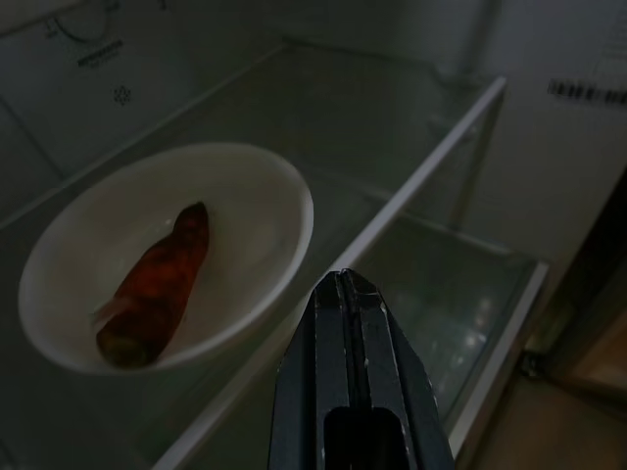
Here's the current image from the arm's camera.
Q1. I'm wondering how far the white plate at [246, 210] is from the point at [457, 191].
A1. 12.3 inches

Q2. Report the depth value at the white plate at [246, 210].
A2. 10.0 inches

Q3. Camera distance of the point at [190, 246]?
A3. 8.2 inches

Q4. Guess how far the point at [489, 262] is from the lens.
A4. 20.0 inches

Q5. Distance of the point at [252, 204] from the lens?
A5. 10.0 inches

Q6. Of the point at [117, 161] and the point at [143, 337], which has the smaller depth?
A6. the point at [143, 337]

Q7. Nearer to camera: the point at [238, 392], or the point at [457, 191]?
A7. the point at [238, 392]

